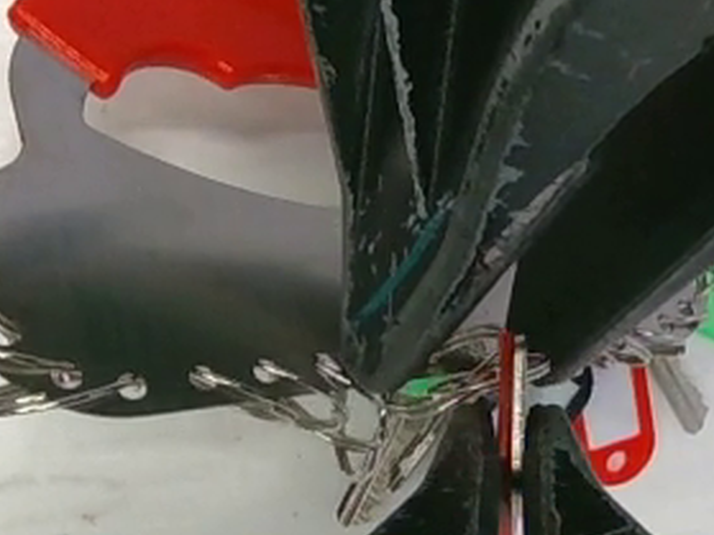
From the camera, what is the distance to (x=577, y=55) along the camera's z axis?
0.294ft

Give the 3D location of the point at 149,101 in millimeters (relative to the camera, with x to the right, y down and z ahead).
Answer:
(-40, -33, 210)

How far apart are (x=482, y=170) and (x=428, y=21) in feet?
0.079

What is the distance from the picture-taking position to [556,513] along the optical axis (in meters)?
0.096

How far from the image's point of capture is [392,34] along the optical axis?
12.4cm

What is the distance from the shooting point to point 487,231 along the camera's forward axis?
4.63 inches

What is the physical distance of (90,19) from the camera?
16.9 centimetres

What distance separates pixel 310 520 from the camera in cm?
22.5

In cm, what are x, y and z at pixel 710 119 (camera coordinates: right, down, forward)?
(4.6, -1.9, 12.5)

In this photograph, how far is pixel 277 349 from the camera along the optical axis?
0.162 meters

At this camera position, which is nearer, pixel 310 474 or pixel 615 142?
pixel 615 142

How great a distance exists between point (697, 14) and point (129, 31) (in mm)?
111

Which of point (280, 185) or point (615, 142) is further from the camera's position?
point (280, 185)

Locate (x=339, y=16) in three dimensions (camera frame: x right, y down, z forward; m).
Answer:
(-0.002, -0.035, 0.142)

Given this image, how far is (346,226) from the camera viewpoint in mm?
152

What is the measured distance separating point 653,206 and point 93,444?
0.129m

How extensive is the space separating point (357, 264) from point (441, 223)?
2.5cm

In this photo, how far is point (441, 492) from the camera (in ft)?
0.342

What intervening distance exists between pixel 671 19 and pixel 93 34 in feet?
0.360

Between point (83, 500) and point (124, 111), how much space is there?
0.258 feet
